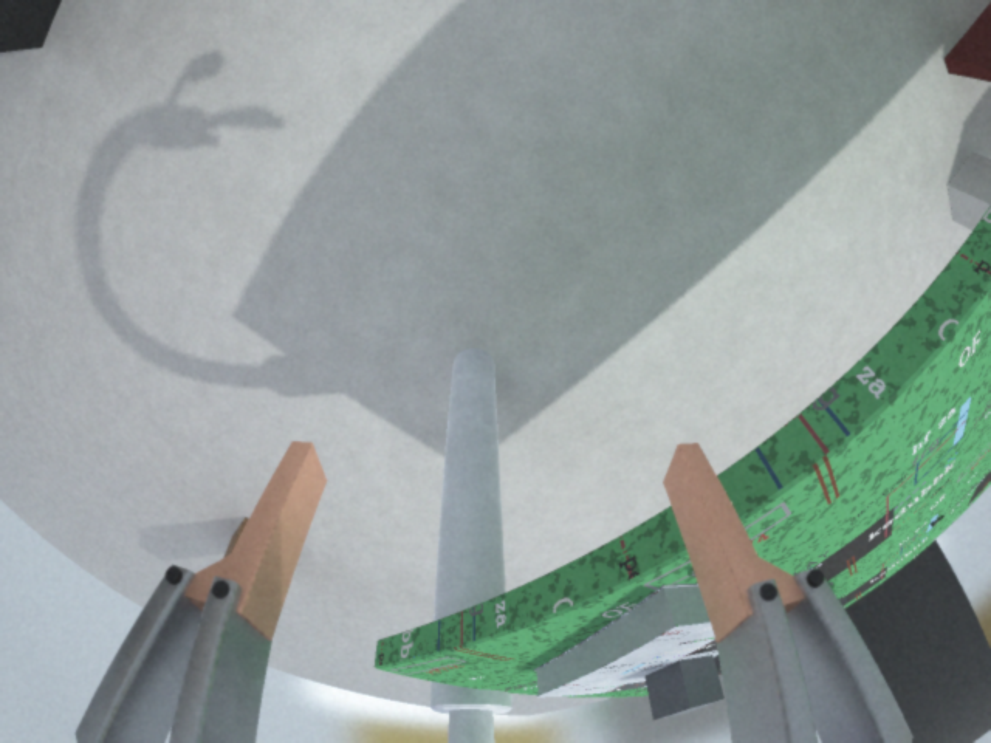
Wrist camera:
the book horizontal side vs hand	Right
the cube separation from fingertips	10 inches
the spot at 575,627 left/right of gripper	Right
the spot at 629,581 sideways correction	3 inches right
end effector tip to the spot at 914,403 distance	8 inches
